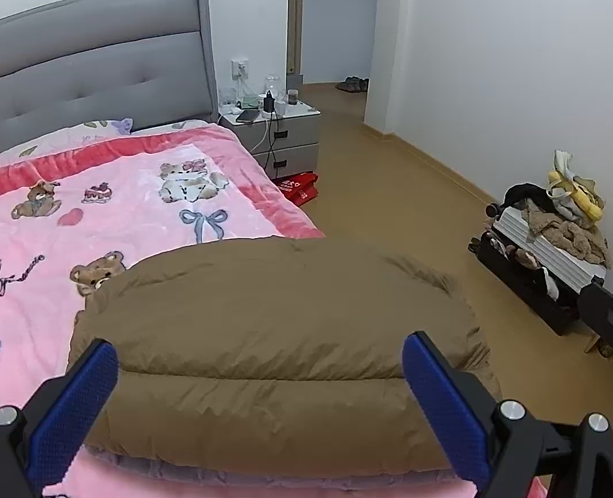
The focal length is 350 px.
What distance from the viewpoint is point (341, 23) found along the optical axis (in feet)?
10.32

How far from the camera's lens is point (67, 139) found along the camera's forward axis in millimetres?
1086

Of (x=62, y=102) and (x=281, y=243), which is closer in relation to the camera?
(x=281, y=243)

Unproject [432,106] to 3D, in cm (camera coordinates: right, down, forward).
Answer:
(88.5, -96.5, 216.8)

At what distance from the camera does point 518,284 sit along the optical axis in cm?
139.5

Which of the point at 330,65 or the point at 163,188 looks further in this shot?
the point at 330,65

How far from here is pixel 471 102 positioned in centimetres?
186.2

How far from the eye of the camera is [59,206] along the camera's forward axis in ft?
2.78

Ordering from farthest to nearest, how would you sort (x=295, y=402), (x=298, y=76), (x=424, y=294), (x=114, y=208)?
(x=298, y=76) → (x=114, y=208) → (x=424, y=294) → (x=295, y=402)

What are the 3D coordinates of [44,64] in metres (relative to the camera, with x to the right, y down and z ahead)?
(-1.093, -0.807, 1.036)

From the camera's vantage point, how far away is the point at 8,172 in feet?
2.92

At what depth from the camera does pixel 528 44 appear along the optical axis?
1.36 m

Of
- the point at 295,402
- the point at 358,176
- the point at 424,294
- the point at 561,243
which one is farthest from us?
the point at 358,176

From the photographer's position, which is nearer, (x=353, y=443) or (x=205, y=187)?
(x=353, y=443)

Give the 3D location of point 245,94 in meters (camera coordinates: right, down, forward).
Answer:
(-0.321, -0.852, 1.785)

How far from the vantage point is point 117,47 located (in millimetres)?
1193

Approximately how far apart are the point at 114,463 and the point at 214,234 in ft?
1.88

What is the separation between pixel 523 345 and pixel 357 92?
3.12m

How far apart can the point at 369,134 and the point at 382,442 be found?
2.61 m

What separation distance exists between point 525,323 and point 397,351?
134.6cm

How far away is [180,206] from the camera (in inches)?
35.57

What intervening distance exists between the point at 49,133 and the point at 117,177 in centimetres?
56.2

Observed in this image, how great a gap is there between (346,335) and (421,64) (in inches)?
92.04
